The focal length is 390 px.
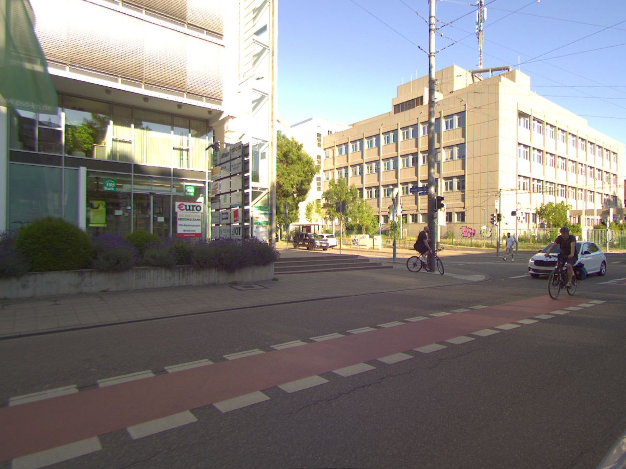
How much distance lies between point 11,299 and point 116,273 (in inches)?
79.5

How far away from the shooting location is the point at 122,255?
32.3 ft

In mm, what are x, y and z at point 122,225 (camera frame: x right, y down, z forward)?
(-12440, -582, 26058)

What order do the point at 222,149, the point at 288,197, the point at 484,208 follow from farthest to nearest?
the point at 484,208, the point at 288,197, the point at 222,149

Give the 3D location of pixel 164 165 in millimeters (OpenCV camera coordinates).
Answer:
(-7526, -3345, 20064)

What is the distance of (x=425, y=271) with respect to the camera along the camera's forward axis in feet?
51.7

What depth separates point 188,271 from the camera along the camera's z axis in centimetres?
1080

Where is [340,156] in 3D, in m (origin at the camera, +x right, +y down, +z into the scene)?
(5.68, -15.46, 79.50)

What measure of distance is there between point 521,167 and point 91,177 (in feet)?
183

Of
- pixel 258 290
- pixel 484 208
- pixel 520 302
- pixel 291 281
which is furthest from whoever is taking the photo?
pixel 484 208

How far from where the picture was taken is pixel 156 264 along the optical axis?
1035 centimetres

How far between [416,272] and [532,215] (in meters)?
51.6

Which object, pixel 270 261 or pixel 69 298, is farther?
pixel 270 261

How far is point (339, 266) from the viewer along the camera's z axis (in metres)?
15.8

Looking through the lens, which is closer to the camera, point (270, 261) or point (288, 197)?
point (270, 261)

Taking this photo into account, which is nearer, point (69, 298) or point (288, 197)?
point (69, 298)

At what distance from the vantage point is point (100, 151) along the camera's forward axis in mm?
19448

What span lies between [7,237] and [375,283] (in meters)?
9.75

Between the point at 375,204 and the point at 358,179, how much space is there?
6.64 m

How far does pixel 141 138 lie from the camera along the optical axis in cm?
1985

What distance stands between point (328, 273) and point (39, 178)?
13061 millimetres

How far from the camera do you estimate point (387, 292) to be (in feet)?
35.0

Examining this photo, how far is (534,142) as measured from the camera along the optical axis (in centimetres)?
5756
